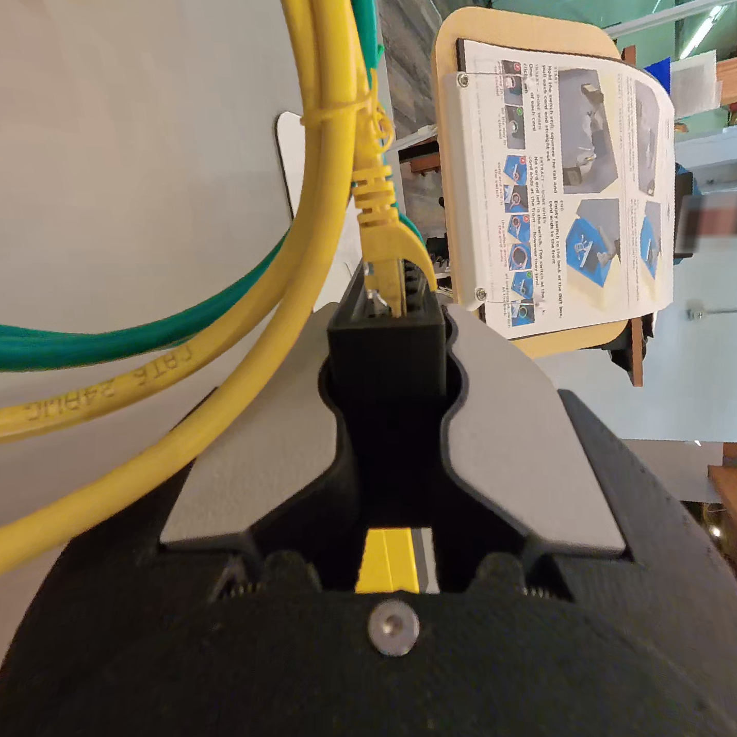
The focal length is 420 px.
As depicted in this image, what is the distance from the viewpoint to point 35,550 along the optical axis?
6.5 cm

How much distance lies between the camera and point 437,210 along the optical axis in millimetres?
3269

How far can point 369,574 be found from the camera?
42.0cm

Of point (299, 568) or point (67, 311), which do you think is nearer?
point (299, 568)

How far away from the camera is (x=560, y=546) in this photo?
0.063 meters

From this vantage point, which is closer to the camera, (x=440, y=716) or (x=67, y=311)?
(x=440, y=716)

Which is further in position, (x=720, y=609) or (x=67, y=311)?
(x=67, y=311)

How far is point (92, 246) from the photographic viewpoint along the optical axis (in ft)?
0.809

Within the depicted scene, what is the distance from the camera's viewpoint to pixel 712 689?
0.158 ft

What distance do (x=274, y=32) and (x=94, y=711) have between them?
51.6cm

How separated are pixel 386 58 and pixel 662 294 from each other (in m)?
2.630

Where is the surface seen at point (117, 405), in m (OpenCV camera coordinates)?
(-0.047, 0.007, 0.081)

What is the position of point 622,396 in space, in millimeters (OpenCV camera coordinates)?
(2751, 293, 4358)

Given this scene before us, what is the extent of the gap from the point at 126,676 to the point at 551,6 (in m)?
6.584

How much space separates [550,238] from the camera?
1.378ft

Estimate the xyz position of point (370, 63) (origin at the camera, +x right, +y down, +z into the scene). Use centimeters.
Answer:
(0.1, -6.6, 8.6)

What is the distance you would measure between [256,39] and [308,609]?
477 millimetres

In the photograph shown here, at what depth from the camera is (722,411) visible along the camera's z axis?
4.015 metres

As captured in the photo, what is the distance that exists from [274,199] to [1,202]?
222mm

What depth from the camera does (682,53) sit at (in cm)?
366.8

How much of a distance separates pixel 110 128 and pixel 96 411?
25.9 cm
